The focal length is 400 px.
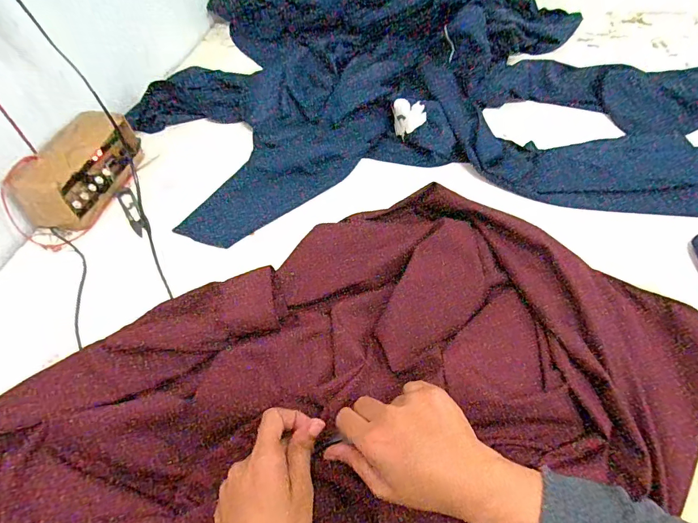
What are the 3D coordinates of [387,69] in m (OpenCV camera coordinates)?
(0.075, -0.359, 0.743)

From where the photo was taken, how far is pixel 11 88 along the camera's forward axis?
571 millimetres

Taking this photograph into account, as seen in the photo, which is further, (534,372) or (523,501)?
(534,372)

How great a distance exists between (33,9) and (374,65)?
0.519 metres

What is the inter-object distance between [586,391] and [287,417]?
27.5 centimetres

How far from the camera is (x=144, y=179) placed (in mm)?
655

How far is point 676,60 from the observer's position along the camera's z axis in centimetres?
80.4

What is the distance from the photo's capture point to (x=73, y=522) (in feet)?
1.119

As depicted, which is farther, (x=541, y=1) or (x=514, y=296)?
(x=541, y=1)

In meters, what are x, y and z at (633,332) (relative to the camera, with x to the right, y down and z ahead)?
(0.293, 0.073, 0.388)

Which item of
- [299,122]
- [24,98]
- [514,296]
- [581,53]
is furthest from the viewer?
[581,53]

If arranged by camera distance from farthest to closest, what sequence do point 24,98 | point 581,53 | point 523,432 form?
point 581,53 → point 24,98 → point 523,432

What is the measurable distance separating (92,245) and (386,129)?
1.569 ft

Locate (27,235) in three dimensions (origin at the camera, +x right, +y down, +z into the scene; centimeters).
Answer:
(-43.3, -3.6, 58.5)

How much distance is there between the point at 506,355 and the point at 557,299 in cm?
8.1

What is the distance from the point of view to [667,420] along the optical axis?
34.9 cm

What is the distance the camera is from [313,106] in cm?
74.4

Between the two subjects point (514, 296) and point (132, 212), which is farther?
point (132, 212)

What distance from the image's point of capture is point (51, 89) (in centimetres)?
62.4

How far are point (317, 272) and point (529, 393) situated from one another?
0.266 meters

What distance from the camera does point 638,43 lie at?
2.870 feet

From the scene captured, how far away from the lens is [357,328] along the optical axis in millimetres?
442

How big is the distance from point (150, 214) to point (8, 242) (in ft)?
0.578
